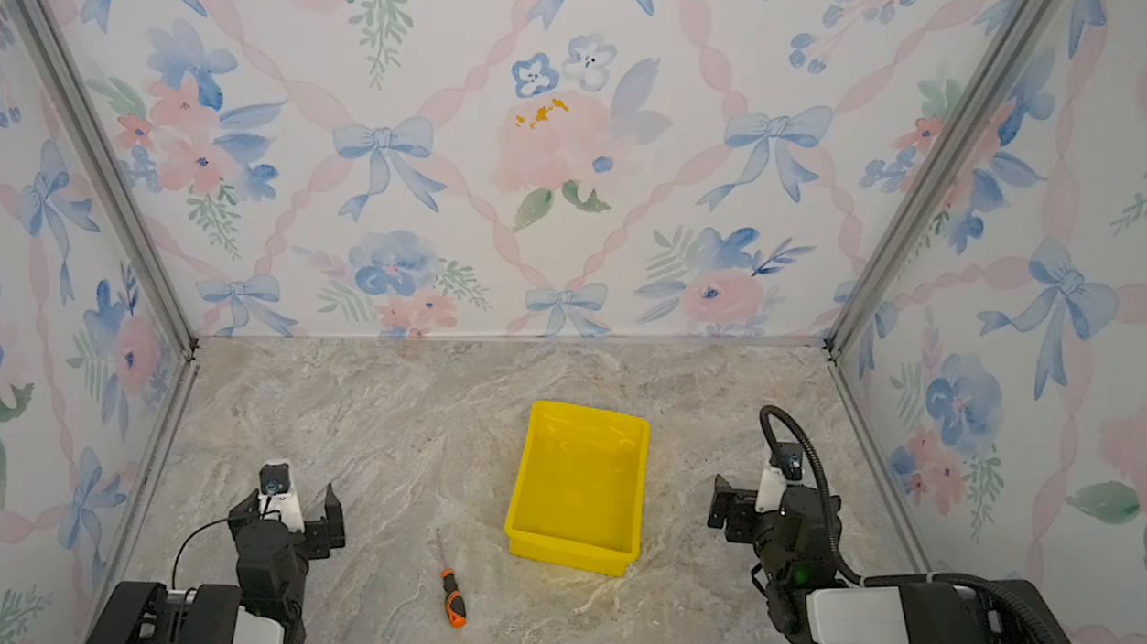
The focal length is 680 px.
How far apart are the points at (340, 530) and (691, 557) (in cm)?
49.1
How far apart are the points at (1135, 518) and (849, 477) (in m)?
0.367
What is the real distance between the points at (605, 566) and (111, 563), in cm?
71.8
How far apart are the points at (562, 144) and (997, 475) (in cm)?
73.1
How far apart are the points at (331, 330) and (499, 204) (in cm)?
39.4
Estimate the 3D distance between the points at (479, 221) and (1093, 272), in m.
0.769
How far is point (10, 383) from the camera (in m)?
0.792
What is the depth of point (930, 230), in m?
1.021
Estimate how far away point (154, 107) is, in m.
0.931
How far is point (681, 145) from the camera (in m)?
0.979
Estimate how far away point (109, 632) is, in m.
0.492
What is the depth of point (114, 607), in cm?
50.9
